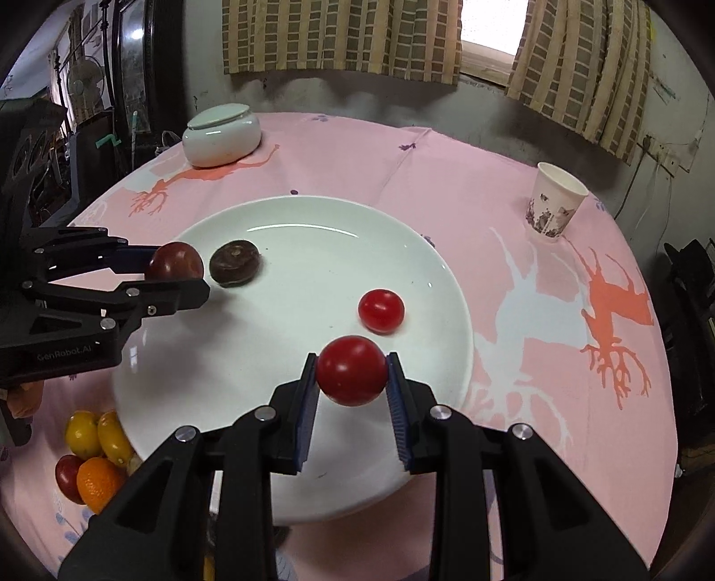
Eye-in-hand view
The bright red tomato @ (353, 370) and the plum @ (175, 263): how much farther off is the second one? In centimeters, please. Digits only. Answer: 3.1
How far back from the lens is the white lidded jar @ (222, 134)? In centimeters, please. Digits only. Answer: 33.2
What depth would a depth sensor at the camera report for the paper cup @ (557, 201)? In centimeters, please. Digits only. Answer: 23.4
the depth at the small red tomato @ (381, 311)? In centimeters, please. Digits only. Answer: 17.7
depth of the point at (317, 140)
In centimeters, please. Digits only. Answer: 40.9
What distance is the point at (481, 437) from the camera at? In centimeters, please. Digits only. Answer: 7.0
